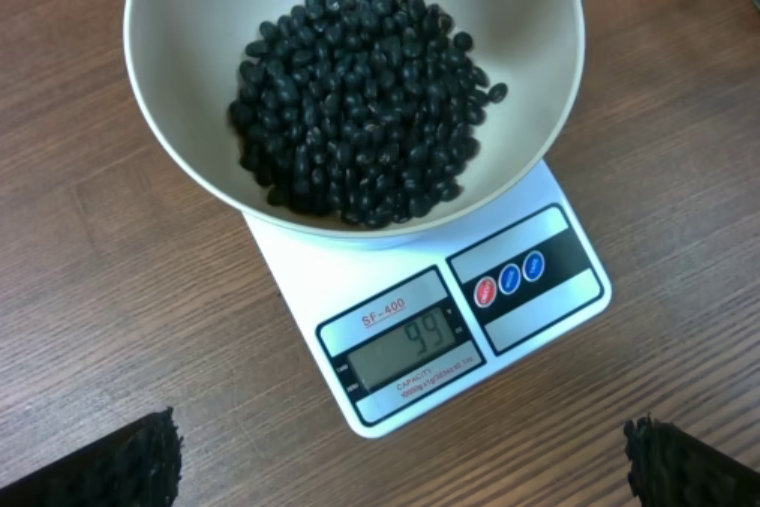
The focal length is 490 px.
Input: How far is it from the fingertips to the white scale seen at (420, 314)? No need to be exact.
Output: 15 centimeters
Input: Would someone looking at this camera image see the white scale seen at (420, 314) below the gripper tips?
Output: no
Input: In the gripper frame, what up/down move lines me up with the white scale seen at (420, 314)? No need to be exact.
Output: down 5 centimeters
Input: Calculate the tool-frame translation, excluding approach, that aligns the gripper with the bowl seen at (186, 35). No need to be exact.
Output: left 10 centimeters / up 7 centimeters
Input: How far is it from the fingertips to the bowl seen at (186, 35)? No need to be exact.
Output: 20 centimeters
